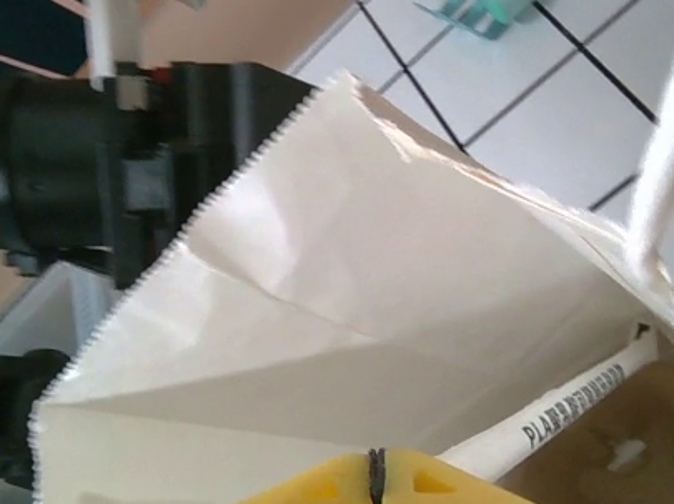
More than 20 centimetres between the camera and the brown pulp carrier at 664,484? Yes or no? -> Yes.
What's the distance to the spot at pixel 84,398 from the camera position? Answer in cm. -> Roughly 16.6 centimetres.
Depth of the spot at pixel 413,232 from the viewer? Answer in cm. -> Roughly 17.5 centimetres.
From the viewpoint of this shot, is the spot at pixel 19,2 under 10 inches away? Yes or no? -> No.
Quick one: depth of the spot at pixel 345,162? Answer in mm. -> Roughly 157 millimetres.
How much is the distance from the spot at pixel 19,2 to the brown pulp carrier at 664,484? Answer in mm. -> Roughly 592 millimetres.
